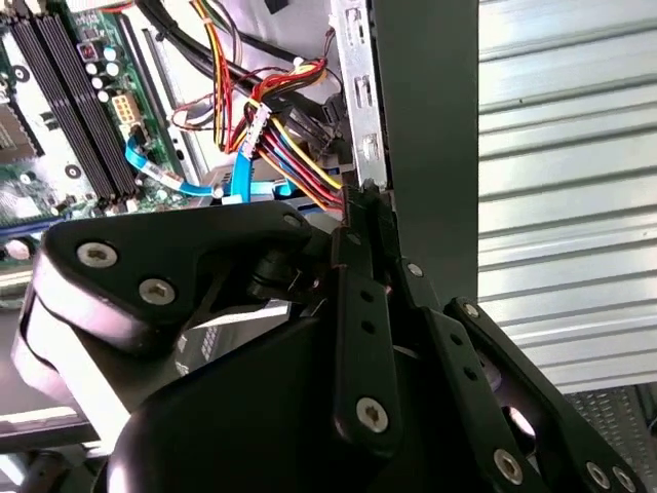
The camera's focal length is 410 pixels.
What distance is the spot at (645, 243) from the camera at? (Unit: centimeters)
40 centimeters
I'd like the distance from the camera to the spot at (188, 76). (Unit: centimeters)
30 centimeters
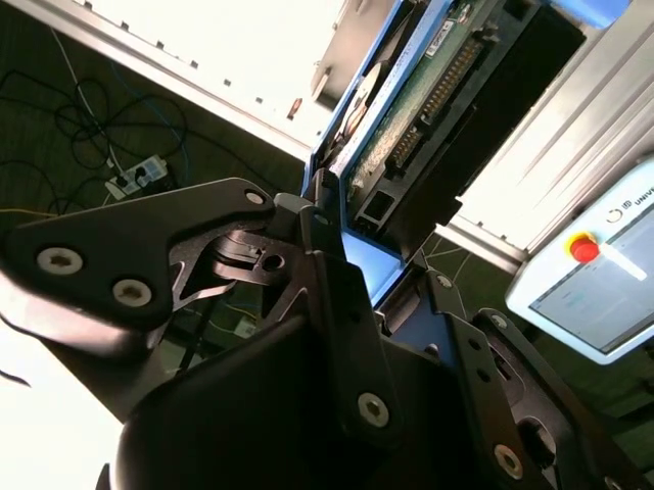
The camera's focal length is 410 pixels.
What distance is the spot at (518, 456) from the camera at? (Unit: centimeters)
7 centimeters
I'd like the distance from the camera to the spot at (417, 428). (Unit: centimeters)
7 centimeters
